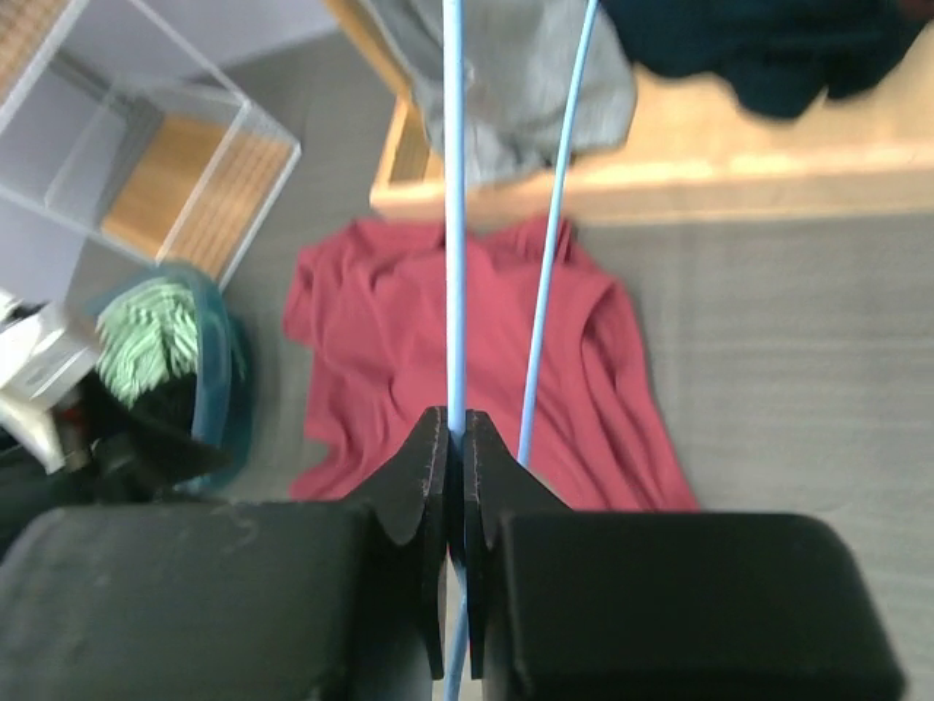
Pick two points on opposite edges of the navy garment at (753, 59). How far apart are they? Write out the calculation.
True size: about 18.2 cm
Endpoints: (631, 59), (901, 59)
Size in pixels = 901 - 631 = 270 px
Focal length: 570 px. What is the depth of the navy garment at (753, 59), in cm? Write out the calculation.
Distance = focal length * true size / size in pixels = 570 * 18.2 / 270 = 38.4 cm
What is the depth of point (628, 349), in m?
0.390
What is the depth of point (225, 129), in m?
0.716
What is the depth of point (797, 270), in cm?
37.7
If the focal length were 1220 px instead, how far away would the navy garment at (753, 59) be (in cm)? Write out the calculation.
Distance = focal length * true size / size in pixels = 1220 * 18.2 / 270 = 82.2 cm
